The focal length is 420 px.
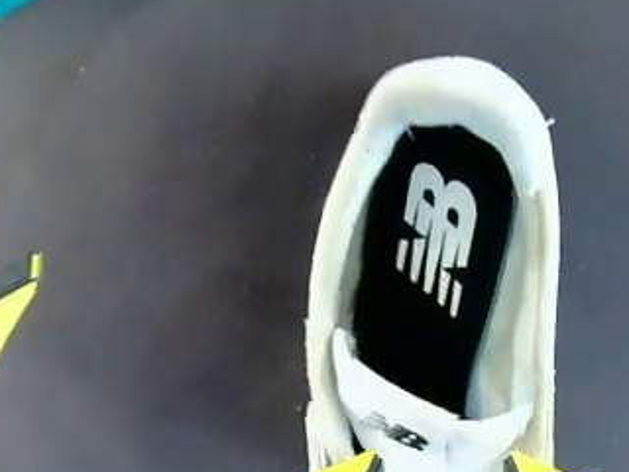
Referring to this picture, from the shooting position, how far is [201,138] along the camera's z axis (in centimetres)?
23.5

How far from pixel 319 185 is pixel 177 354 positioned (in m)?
0.141

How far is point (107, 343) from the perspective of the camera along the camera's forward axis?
274 mm

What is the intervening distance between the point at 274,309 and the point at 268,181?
69mm

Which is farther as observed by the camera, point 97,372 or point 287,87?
point 97,372

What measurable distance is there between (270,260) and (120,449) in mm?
217

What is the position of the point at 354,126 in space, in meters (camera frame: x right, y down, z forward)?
(0.018, -0.056, 0.208)

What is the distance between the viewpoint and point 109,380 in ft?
0.912

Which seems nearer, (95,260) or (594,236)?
(594,236)

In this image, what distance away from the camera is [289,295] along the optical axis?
0.740 ft

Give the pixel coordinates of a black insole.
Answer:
(437,262)

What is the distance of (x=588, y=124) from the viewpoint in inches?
6.77

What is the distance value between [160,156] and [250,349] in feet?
0.424

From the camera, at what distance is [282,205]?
0.223m

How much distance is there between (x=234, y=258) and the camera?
234 mm

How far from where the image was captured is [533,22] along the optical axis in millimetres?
176

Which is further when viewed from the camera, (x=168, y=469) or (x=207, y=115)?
(x=168, y=469)

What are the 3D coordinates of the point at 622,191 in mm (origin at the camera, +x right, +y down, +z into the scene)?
(153, -29, 169)
